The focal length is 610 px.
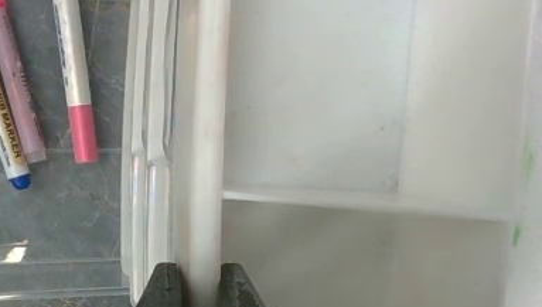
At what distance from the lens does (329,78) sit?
0.17 meters

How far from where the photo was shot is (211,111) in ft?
0.42

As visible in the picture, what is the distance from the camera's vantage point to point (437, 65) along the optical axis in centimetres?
16.5

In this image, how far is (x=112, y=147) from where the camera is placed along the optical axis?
0.34m

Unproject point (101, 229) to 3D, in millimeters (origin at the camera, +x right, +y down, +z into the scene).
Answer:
(-97, 44, 340)

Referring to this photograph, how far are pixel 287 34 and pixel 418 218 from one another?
5.9cm

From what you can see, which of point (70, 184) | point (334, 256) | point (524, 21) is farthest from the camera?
point (70, 184)

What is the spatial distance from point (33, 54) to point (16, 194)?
77 millimetres

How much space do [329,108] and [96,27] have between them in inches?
8.31

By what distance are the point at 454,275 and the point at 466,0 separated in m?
0.07

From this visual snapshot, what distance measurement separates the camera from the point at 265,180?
16.2cm

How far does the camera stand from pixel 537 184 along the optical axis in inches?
7.14

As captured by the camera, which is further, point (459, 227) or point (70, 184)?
point (70, 184)

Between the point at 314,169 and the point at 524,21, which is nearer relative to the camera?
the point at 524,21

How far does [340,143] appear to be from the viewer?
0.556 ft

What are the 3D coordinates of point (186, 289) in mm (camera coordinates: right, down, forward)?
(-18, 28, 124)

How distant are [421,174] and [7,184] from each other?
0.24m

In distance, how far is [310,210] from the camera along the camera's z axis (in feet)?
0.53

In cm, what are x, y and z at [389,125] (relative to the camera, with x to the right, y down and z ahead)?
(3.2, -0.7, 17.4)

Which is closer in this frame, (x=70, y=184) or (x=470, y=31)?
(x=470, y=31)

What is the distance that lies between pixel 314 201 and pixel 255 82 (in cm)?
3.5

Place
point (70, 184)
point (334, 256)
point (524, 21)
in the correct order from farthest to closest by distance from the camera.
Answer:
1. point (70, 184)
2. point (334, 256)
3. point (524, 21)

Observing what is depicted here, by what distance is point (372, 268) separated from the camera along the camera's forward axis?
0.17 metres
